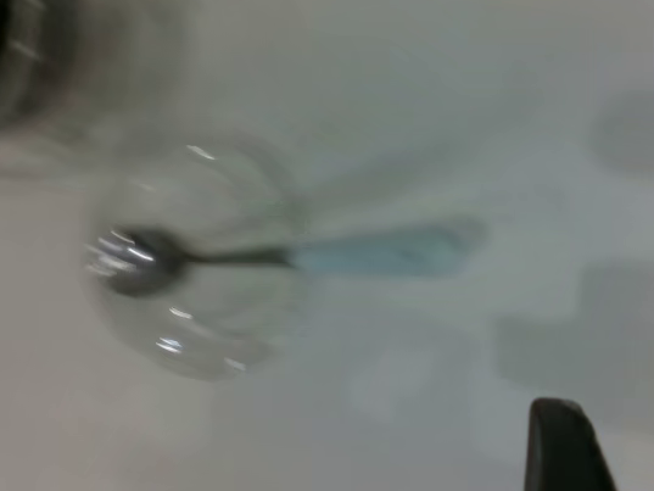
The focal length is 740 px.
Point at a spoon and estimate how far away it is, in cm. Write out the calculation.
Pixel: (141, 261)
Endpoints: (88, 262), (465, 261)
Apparent size = sqrt((465 - 88)**2 + (262 - 261)**2) = 377 px
True size ~ 15.1 cm
Distance from the camera = focal length * true size / apparent size = 740 * 15.1 / 377 = 29.6 cm
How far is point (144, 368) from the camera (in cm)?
29.7
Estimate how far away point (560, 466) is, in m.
0.101
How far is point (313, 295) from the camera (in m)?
0.280
